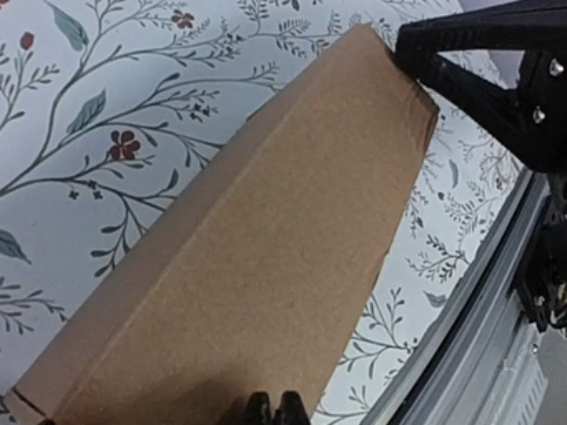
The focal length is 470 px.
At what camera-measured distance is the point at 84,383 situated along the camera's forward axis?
0.080 meters

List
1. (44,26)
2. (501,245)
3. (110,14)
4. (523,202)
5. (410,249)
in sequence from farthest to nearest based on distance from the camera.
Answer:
(523,202)
(501,245)
(410,249)
(110,14)
(44,26)

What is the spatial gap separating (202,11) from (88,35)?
76mm

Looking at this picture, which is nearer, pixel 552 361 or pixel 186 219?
pixel 186 219

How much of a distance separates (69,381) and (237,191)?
0.060 m

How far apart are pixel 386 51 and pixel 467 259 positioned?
8.90 inches

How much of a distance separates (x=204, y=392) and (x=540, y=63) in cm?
16.8

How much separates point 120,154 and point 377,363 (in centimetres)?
18.0

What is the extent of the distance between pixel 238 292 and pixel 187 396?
0.089 ft

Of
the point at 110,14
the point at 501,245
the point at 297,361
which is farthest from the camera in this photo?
the point at 501,245

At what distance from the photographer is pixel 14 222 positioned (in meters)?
0.159

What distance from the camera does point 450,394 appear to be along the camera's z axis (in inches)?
11.64

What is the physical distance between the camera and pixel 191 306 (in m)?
0.099

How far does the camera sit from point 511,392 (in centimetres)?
34.6

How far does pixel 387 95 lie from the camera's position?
0.562 feet

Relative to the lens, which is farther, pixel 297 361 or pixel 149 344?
pixel 297 361

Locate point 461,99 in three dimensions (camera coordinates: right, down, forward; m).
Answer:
(0.072, -0.045, 0.177)

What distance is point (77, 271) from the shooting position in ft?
0.560

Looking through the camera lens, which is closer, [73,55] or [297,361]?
[297,361]

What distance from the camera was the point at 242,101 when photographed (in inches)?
9.89

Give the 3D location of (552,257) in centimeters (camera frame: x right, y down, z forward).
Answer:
(28.1, 5.2, 43.6)

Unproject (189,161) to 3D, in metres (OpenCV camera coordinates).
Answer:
(-0.045, -0.024, 0.218)

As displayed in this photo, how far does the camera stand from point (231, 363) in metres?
0.100
